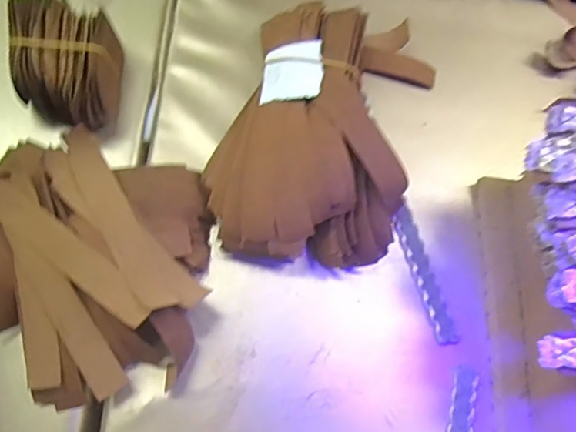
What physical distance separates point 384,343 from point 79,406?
174mm

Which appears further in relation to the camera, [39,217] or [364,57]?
[364,57]

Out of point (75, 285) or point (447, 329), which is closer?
point (75, 285)

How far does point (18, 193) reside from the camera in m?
0.282

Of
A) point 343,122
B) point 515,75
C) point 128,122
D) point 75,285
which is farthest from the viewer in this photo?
point 515,75

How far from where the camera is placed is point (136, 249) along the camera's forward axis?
0.949ft

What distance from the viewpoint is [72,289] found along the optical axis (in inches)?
11.15

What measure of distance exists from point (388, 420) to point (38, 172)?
23.6cm

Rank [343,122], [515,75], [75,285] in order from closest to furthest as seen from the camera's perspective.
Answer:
1. [75,285]
2. [343,122]
3. [515,75]

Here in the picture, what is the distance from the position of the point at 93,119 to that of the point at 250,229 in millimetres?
123

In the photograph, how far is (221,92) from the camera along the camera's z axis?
364 millimetres

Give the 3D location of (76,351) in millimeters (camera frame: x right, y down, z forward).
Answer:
(-113, 72, 284)

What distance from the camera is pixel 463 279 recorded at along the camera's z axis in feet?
1.093

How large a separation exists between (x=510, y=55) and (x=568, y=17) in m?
0.059

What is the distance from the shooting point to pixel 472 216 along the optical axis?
34.9 cm

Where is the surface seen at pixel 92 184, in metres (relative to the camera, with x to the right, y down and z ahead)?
(-0.110, -0.018, 0.300)

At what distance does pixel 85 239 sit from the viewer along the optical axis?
285 mm

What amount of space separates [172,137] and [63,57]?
0.079 metres

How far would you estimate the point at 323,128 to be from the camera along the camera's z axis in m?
0.309

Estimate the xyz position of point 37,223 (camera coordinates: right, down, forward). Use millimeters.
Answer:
(-134, 4, 284)

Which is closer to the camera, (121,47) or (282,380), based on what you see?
(282,380)

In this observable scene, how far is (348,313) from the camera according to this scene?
0.320 meters

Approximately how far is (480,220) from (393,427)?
0.446 feet
